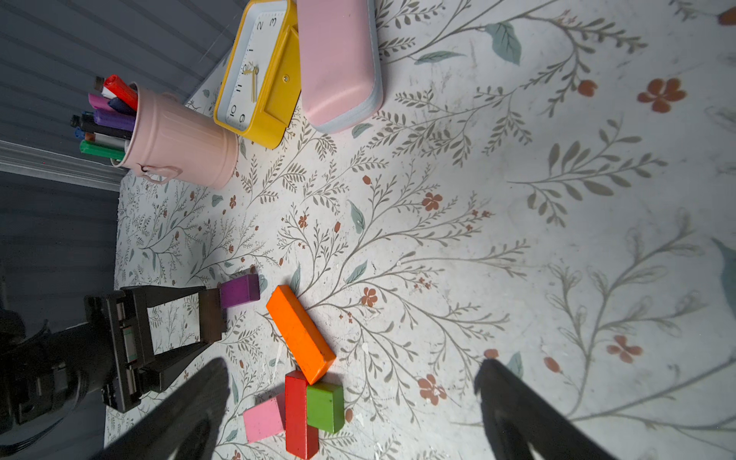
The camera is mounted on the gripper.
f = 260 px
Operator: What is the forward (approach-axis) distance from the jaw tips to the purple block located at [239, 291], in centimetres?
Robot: The gripper's remaining advance to be level with the purple block located at [239, 291] is 17.7 cm.
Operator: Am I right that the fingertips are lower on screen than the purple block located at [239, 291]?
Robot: Yes.
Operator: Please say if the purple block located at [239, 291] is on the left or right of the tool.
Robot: Relative to the end effector, the purple block located at [239, 291] falls on the left.
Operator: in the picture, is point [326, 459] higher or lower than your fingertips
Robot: Point [326, 459] is lower in the picture.
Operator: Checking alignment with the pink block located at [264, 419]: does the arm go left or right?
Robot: To grasp the pink block located at [264, 419], the jaws have to slide left.
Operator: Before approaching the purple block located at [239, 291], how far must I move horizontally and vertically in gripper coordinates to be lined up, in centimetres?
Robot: Aligning the claw with the purple block located at [239, 291] in the gripper frame takes 14.1 cm to the left and 11.3 cm down.
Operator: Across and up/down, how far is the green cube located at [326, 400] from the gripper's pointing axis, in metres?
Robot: To center the green cube located at [326, 400] on the tool axis, the gripper moves 0.027 m to the left and 0.131 m down.
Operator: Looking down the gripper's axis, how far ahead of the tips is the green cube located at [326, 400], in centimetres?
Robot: Ignoring sideways offset, the green cube located at [326, 400] is ahead of the fingertips along the approach axis by 7.0 cm.
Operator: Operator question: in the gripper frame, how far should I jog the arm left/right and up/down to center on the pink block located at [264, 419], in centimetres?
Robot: To line the gripper up with the pink block located at [264, 419] in its own frame, it should move 9.2 cm to the left and 18.6 cm down.
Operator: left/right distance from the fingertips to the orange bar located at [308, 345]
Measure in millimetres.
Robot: Lining my fingers up with the orange bar located at [308, 345] takes a sideways move of 46 mm to the left.
